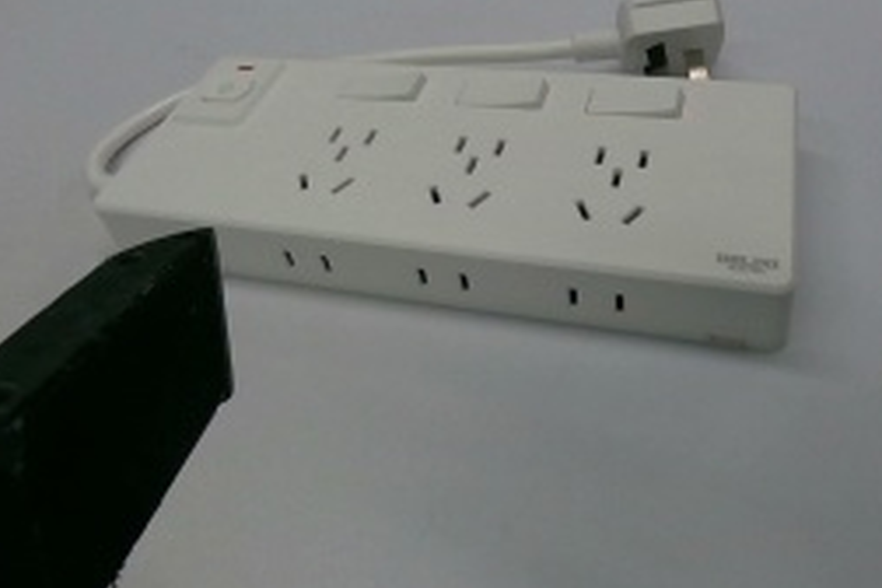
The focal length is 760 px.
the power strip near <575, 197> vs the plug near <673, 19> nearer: the power strip
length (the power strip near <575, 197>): 21 centimetres
